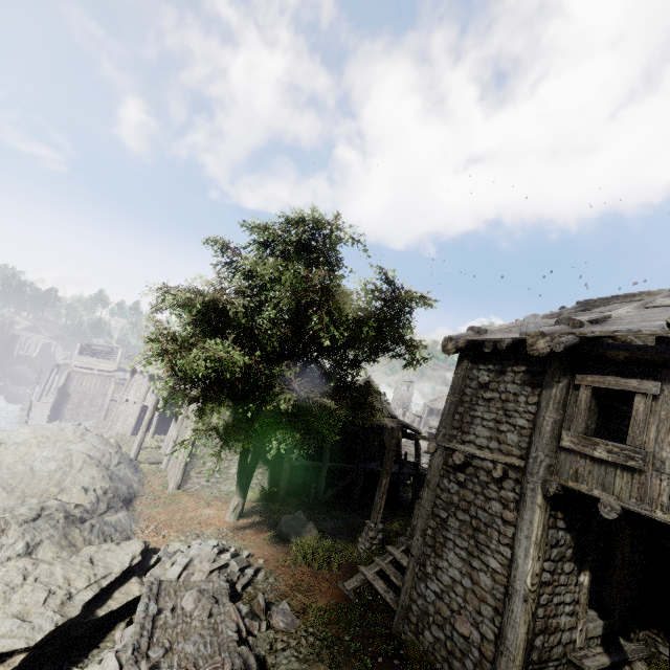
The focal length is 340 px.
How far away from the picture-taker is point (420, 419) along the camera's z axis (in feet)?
217

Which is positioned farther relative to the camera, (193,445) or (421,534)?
(193,445)

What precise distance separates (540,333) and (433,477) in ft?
15.1

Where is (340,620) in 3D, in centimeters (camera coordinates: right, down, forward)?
(15, 729, 856)

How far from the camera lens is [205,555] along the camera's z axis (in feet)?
34.6

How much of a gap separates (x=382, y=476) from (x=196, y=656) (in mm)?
7854

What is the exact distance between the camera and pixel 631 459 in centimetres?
574

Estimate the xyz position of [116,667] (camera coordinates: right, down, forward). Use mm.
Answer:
(-4161, 6337, 6387)

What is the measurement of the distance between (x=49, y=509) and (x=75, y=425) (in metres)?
31.1

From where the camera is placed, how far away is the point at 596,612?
25.4ft

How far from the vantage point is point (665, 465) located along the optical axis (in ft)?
17.8

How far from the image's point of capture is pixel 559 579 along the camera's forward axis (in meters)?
6.78

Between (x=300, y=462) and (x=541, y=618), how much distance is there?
13663 mm

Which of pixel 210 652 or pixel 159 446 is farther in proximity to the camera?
pixel 159 446

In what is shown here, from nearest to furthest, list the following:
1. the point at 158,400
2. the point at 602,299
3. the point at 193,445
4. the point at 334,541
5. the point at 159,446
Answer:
the point at 602,299 < the point at 334,541 < the point at 193,445 < the point at 158,400 < the point at 159,446

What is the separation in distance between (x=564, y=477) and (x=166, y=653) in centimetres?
839

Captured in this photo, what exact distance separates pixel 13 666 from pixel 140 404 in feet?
89.5

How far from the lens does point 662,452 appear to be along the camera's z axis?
18.1 feet

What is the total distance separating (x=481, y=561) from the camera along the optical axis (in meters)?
7.21

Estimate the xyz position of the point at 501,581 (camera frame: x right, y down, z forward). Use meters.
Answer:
(3.36, 4.96, 6.74)

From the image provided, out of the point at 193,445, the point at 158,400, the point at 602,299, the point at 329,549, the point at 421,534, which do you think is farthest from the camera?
the point at 158,400

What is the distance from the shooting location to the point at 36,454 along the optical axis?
50.9 feet

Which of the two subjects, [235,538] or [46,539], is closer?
[46,539]
